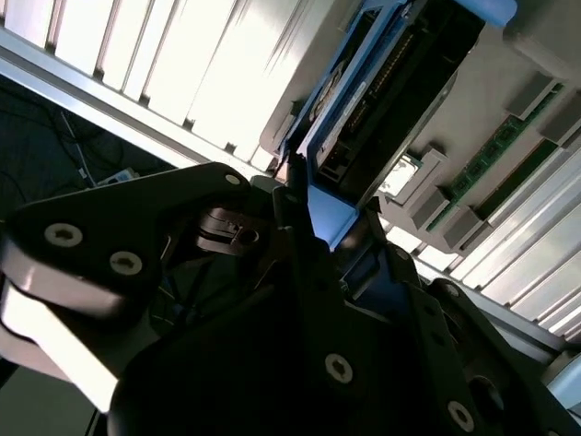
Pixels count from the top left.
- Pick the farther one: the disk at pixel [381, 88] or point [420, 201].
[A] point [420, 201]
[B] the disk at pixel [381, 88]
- [A]
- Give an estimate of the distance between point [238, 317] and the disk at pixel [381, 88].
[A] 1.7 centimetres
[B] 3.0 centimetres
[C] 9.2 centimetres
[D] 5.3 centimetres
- [C]
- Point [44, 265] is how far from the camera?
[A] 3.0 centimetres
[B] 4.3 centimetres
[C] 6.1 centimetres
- [C]
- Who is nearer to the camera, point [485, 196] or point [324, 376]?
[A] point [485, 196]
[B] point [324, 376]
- [B]
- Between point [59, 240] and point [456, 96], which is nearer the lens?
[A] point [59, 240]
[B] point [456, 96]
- [A]
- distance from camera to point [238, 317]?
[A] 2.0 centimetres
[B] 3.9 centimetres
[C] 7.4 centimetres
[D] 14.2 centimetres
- [C]
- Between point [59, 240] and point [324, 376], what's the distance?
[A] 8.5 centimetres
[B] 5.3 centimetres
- [B]
